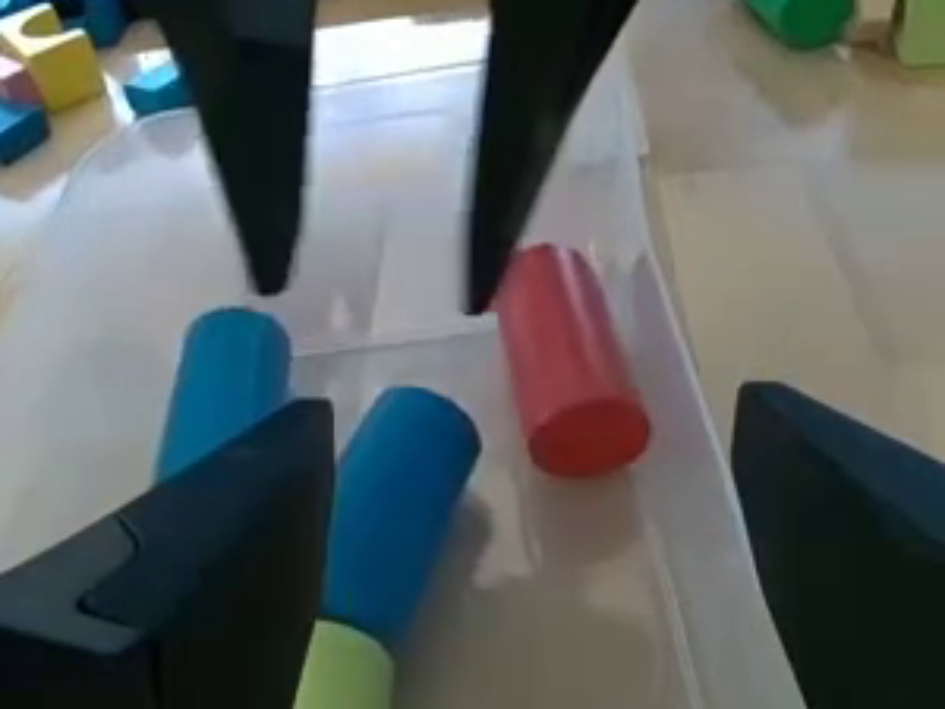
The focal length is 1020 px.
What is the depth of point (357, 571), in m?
0.21
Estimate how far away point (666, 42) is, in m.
0.43
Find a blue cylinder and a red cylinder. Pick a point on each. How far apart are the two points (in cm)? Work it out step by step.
Blue cylinder: pixel (414, 449), depth ≈ 23.0 cm
Red cylinder: pixel (581, 411), depth ≈ 23.3 cm
Offset across the image ≈ 3.9 cm
Depth offset = 23.3 − 23.0 = 0.3 cm
Straight-line distance = √(offset across the image² + depth offset²) = √(3.9² + 0.3²) = 3.9 cm
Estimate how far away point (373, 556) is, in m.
0.21
